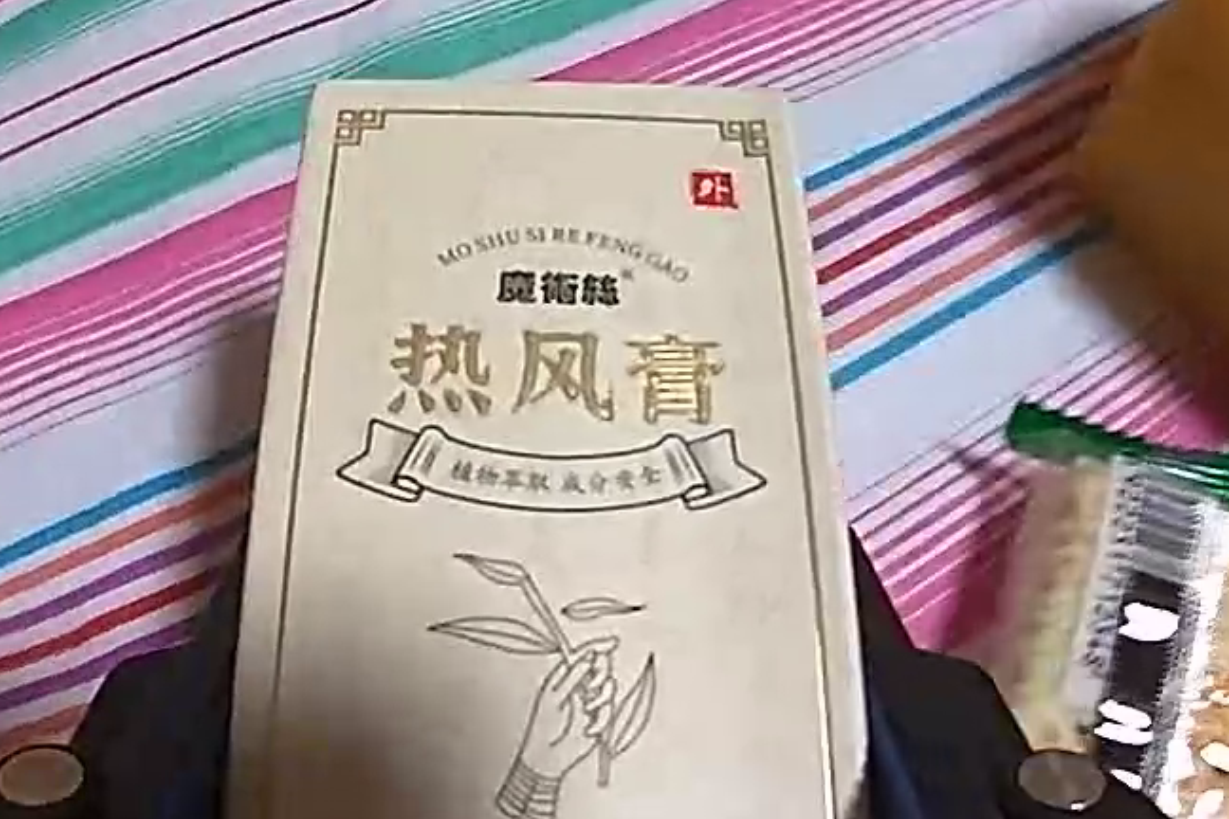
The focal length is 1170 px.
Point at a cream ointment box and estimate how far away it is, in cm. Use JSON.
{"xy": [541, 571], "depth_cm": 9.1}
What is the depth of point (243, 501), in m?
0.150
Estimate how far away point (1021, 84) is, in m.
0.190
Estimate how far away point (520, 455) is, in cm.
9.7
